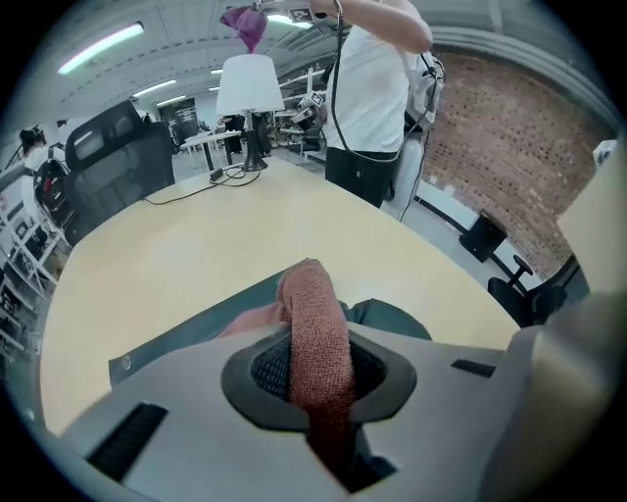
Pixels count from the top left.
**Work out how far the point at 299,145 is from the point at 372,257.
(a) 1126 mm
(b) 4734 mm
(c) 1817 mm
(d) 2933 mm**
(d)

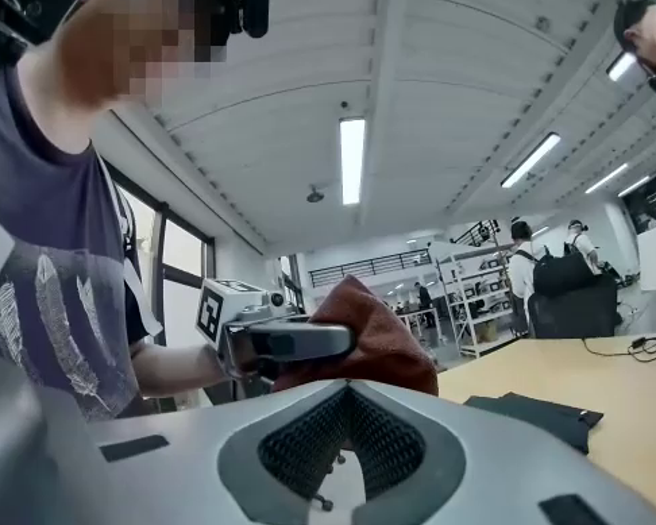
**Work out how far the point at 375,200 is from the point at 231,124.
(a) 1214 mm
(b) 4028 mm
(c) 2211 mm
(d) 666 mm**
(c)

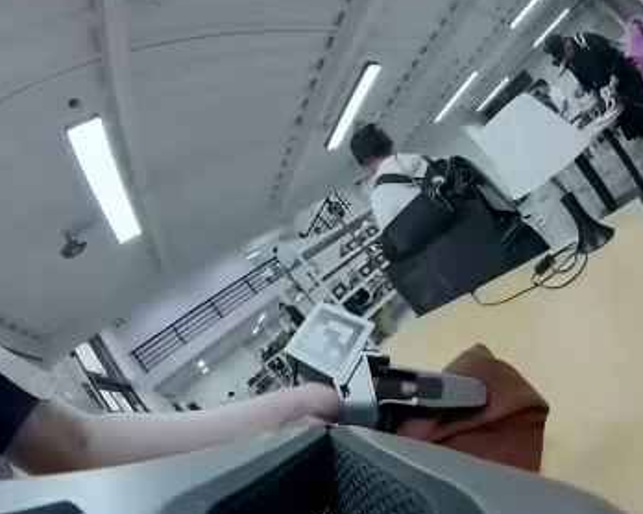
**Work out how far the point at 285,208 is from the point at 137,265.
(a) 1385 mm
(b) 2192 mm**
(b)

